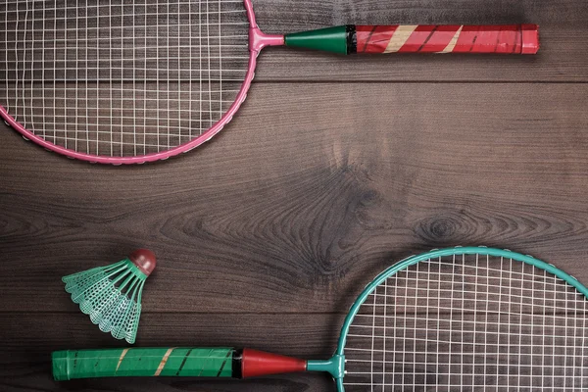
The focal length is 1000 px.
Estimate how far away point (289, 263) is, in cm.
85.2
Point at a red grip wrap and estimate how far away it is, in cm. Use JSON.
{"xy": [448, 38], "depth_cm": 81.2}
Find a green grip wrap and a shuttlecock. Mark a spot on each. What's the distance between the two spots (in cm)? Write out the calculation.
Green grip wrap: pixel (144, 362), depth ≈ 80.4 cm
Shuttlecock: pixel (113, 293), depth ≈ 83.0 cm
Offset across the image ≈ 6.0 cm
Depth offset = 83.0 - 80.4 = 2.6 cm
Straight-line distance = sqrt(offset across the image^2 + depth offset^2) = sqrt(6.0^2 + 2.6^2) = 6.5 cm
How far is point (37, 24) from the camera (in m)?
0.837
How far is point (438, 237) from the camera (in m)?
0.849
